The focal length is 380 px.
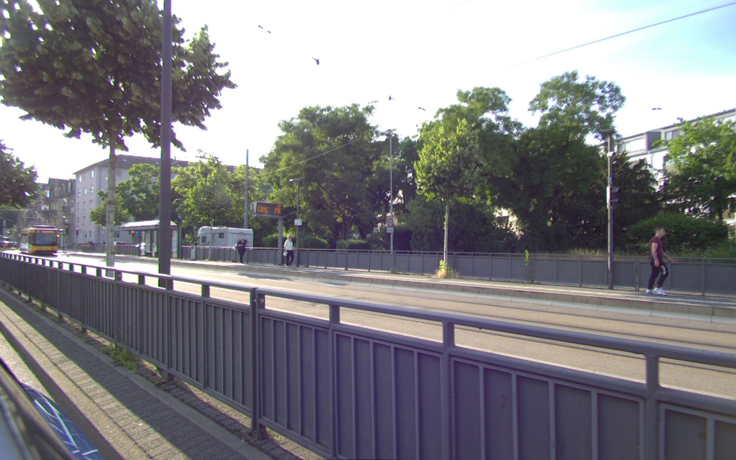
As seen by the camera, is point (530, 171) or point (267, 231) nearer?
point (530, 171)

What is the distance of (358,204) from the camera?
31256mm

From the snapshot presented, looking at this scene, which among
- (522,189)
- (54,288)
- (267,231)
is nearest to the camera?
(54,288)

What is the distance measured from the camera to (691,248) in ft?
61.1

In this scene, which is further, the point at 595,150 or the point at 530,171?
the point at 530,171

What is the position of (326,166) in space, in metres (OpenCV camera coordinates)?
(-2.53, -4.28, 27.23)

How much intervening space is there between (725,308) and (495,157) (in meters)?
13.6

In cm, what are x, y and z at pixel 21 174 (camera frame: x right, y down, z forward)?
(-1591, -247, 1784)

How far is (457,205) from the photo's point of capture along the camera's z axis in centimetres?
2430

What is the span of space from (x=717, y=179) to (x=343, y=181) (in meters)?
23.2

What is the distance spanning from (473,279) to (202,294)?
30.5ft

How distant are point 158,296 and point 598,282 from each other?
472 inches

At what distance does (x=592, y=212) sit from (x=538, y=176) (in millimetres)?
5240

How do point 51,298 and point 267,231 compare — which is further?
point 267,231

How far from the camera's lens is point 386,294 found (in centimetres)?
1201

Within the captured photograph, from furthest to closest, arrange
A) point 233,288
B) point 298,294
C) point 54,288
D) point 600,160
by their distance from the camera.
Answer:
point 600,160, point 233,288, point 298,294, point 54,288

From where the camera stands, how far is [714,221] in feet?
64.3

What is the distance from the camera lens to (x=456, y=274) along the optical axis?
14.3 m

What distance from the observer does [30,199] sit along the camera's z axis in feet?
60.8

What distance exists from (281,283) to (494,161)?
1270cm

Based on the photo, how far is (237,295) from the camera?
38.0 feet

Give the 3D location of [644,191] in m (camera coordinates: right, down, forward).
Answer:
(17.29, -2.22, 23.45)

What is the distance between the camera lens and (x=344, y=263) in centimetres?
1834
